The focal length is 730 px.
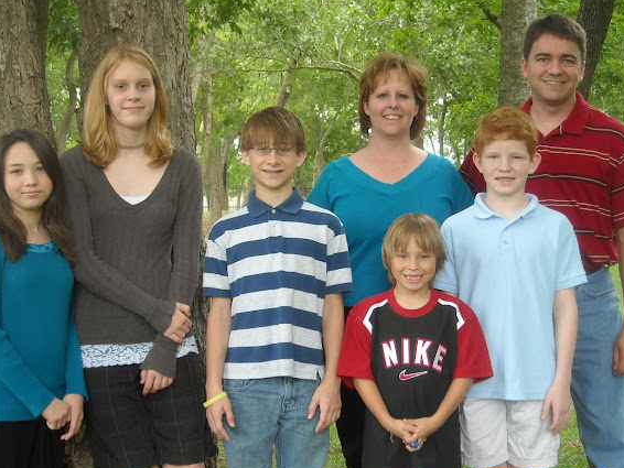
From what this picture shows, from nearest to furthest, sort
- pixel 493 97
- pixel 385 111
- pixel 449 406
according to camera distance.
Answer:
pixel 449 406 → pixel 385 111 → pixel 493 97

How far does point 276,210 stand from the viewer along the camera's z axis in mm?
2896

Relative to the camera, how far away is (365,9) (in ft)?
61.9

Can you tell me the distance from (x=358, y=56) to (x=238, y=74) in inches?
131

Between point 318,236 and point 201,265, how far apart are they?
909mm

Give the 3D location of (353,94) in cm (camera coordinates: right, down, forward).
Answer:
(144, -487, 2535)

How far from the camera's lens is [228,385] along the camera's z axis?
2831 mm

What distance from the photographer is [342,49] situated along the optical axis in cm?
1966

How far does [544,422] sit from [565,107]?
140cm

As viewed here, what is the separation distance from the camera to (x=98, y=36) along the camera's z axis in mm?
3476

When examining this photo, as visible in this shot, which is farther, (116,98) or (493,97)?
(493,97)

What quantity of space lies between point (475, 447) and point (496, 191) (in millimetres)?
1035

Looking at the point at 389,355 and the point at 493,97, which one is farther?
the point at 493,97

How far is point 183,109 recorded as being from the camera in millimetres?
3657

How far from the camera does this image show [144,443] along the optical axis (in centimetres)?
293

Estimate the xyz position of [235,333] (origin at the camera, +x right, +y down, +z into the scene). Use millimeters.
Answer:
(-299, 387, 2837)

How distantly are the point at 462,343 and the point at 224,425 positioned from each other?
97cm

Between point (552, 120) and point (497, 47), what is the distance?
416 inches

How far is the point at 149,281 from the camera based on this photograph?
9.60 feet

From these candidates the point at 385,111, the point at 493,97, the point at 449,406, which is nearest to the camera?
the point at 449,406

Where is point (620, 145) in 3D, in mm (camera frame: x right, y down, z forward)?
(1357, -388, 3203)

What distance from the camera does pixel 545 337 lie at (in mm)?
2874
